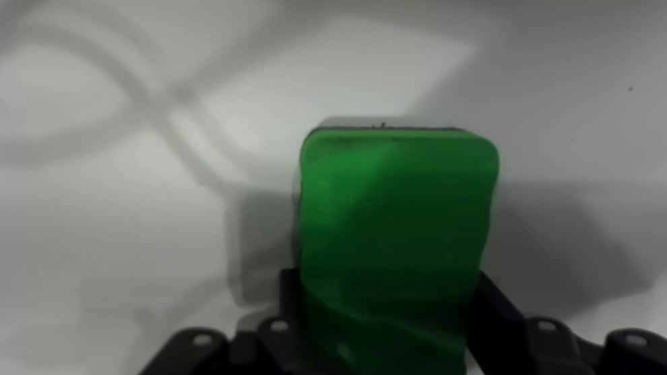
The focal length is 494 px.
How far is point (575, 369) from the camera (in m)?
0.099
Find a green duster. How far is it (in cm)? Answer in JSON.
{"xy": [397, 222], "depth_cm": 13.9}
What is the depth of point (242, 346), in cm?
12.4
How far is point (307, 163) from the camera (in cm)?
13.3
